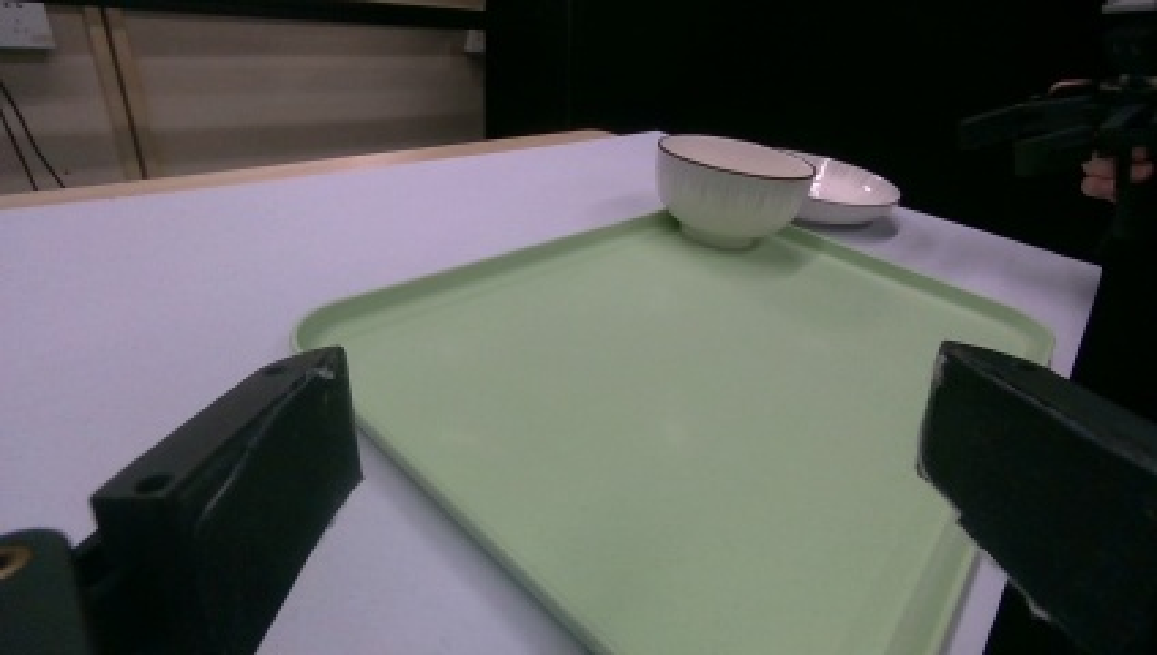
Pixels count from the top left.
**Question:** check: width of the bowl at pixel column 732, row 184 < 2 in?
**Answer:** no

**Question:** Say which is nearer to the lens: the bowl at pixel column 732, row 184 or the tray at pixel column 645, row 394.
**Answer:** tray

